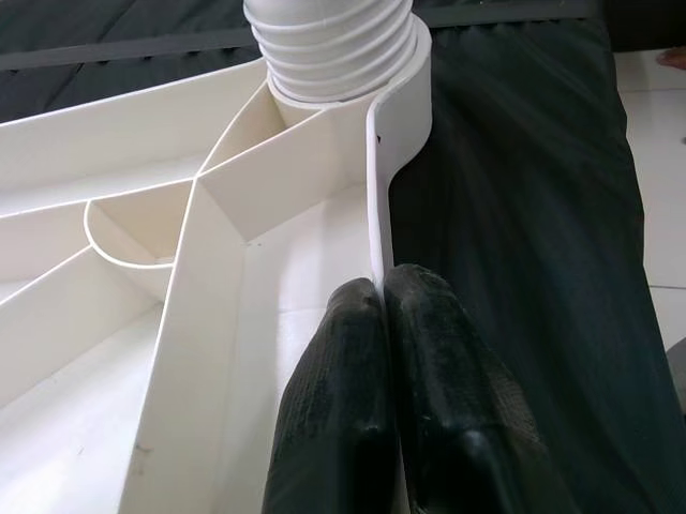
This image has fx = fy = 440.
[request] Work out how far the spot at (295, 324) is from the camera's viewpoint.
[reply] Measured from the camera, the spot at (295, 324) is 0.142 m away.
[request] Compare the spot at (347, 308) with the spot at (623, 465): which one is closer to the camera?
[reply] In this photo, of the spot at (347, 308) and the spot at (623, 465), the one closer to the camera is the spot at (347, 308).
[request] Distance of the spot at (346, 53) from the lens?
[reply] Along the camera's viewing axis, the spot at (346, 53) is 0.136 m out.
